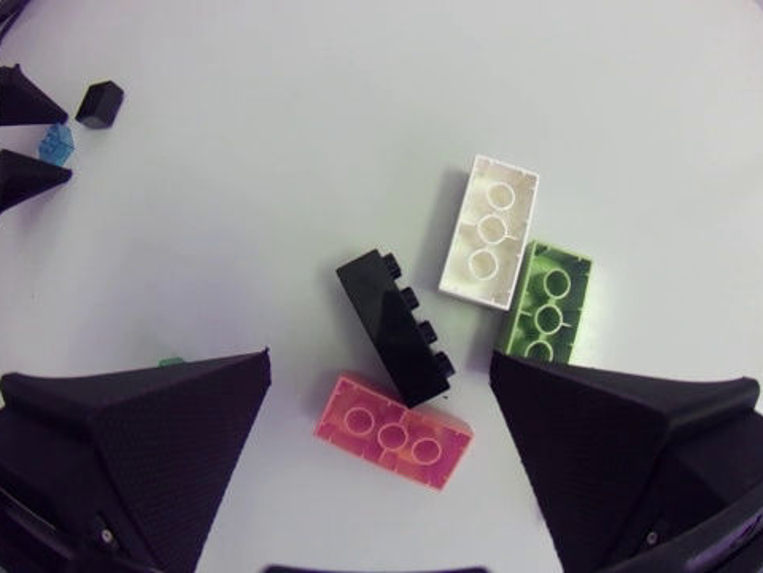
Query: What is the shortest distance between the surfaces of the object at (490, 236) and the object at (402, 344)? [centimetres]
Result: 1.1 centimetres
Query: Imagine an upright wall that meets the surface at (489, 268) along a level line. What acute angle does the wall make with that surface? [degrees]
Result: 85°
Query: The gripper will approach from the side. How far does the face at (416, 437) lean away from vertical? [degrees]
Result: 84°
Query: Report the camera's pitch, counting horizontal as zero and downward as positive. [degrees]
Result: 83°
